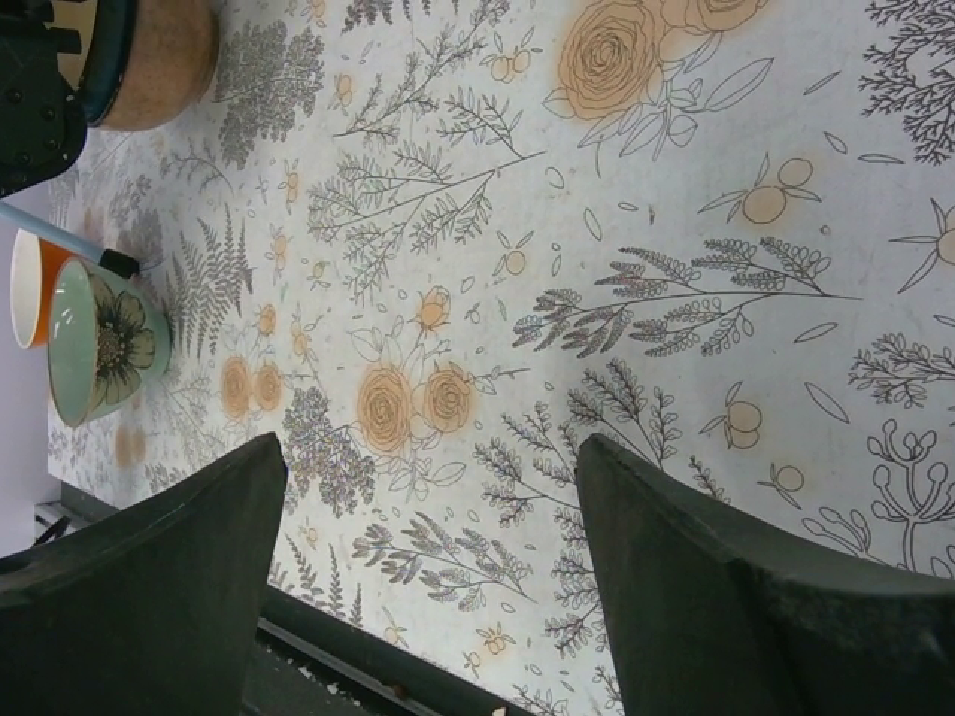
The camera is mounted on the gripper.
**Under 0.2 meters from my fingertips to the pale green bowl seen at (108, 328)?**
Nope

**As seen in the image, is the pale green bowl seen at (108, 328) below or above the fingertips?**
Above

